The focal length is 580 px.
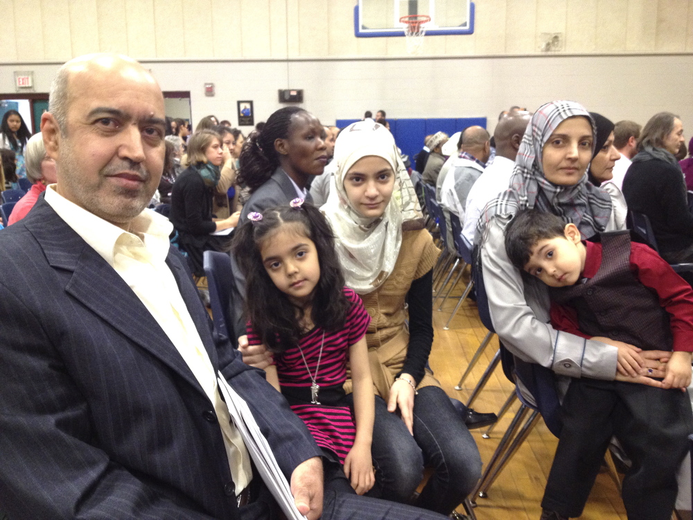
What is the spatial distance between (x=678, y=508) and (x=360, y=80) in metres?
10.6

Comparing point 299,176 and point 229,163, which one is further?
point 229,163

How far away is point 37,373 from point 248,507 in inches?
21.3

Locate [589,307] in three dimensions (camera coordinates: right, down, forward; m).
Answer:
(0.75, 0.15, 1.80)

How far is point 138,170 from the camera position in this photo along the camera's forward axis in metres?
1.13

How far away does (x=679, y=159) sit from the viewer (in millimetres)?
5672

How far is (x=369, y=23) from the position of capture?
1094 cm

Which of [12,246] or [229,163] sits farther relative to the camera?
[229,163]

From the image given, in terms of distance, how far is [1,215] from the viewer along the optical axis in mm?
3699

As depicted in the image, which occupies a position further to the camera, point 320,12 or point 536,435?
point 320,12

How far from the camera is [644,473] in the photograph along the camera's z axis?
1.65 metres

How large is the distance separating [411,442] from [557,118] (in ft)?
3.84

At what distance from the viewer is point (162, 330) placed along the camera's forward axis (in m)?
1.08

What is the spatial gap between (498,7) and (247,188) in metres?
8.77

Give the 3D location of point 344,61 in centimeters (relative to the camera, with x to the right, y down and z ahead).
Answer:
(-5, -386, 1134)

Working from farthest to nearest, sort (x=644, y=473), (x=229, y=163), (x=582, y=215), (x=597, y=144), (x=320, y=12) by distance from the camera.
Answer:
(x=320, y=12), (x=229, y=163), (x=597, y=144), (x=582, y=215), (x=644, y=473)

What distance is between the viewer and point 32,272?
96 cm

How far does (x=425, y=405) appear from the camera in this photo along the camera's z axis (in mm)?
1822

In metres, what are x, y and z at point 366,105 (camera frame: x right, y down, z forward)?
(0.40, -3.05, 11.50)

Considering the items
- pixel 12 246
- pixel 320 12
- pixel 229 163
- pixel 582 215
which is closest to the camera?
pixel 12 246

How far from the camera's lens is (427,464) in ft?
5.64

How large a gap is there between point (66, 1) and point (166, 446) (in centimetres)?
1253

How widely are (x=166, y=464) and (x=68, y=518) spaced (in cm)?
19
